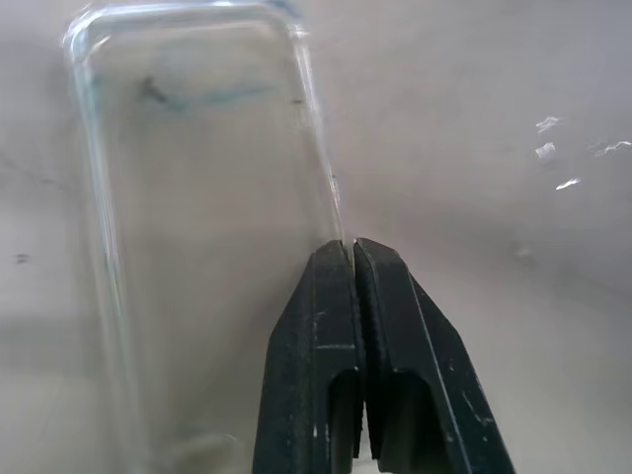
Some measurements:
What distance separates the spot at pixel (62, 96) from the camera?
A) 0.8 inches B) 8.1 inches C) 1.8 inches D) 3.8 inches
D)
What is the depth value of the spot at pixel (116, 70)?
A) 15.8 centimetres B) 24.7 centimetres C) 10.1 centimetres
C)
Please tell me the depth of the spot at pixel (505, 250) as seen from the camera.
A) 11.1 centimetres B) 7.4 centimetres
A)
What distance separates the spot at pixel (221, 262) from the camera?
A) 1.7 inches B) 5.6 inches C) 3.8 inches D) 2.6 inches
C)
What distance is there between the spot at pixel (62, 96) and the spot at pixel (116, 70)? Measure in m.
0.015 metres.
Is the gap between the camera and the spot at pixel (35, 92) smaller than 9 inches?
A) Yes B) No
A)
